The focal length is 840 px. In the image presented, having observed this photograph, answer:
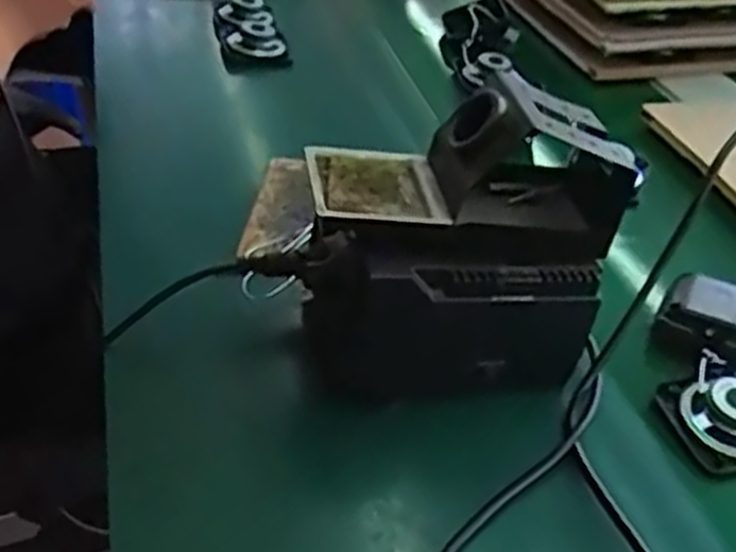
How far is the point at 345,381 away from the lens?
0.48 metres

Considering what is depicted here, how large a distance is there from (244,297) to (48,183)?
27.2 centimetres

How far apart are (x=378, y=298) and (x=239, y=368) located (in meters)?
0.10

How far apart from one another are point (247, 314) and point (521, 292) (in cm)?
17.2

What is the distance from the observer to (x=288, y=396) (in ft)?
1.61

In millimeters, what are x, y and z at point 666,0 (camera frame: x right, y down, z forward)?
(285, -263, 814)

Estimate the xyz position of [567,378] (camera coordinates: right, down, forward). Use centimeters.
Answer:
(11.5, 5.9, 49.1)

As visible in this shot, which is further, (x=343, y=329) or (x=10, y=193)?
(x=10, y=193)

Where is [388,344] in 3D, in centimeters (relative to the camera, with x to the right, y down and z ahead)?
(1.1, 3.7, 45.8)

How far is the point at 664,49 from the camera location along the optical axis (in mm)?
865

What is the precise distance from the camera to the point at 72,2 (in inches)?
25.85

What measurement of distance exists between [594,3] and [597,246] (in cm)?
42.6

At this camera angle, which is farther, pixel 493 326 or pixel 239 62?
pixel 239 62

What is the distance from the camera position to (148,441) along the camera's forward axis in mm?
459

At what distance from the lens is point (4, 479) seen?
0.69m

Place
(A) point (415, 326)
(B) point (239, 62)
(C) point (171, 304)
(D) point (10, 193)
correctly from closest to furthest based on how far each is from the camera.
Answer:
(A) point (415, 326)
(C) point (171, 304)
(D) point (10, 193)
(B) point (239, 62)

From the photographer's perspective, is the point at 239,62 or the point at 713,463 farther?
the point at 239,62

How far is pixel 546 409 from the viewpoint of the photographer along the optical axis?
1.571 ft

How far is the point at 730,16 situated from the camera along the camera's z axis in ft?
2.87

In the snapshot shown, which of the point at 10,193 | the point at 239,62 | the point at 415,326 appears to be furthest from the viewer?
the point at 239,62

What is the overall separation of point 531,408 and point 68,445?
1.352 feet

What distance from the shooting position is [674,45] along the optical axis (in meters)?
0.85

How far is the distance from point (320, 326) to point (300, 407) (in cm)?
4.8
